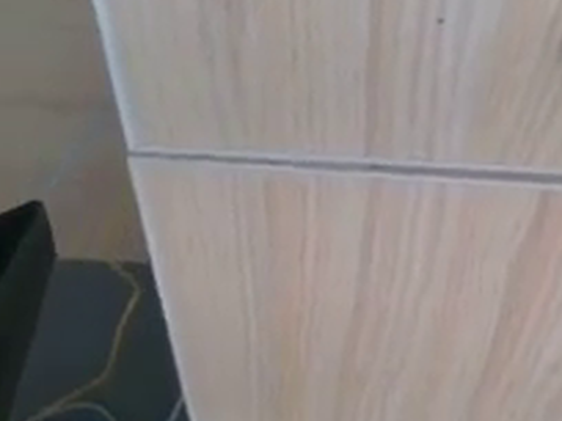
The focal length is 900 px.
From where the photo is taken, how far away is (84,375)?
1.210 metres

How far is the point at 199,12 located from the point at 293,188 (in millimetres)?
106

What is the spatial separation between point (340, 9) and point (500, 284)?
19.3cm

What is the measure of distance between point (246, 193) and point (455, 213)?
0.093 metres

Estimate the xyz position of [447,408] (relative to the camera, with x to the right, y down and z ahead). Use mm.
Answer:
(101, 121, 539)

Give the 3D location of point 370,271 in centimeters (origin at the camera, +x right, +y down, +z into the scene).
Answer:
(4.4, 3.0, 43.6)

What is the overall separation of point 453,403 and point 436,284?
0.125 m

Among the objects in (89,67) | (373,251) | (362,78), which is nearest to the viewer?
(362,78)

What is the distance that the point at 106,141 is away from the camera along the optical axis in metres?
1.129

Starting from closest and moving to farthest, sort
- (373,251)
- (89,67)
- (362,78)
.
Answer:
(362,78) → (373,251) → (89,67)

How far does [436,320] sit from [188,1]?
0.235m

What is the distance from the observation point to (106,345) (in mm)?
1233

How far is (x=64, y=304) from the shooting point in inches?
50.21

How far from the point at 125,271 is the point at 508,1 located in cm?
105.3

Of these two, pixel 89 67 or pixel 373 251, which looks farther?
pixel 89 67

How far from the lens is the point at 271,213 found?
40.5 centimetres

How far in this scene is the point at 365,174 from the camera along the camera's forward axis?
38.1 centimetres

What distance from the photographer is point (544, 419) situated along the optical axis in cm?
54.2

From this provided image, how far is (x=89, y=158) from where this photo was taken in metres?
1.150

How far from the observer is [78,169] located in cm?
116.7

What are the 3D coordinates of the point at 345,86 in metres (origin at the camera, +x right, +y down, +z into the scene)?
(0.024, -0.045, 0.334)
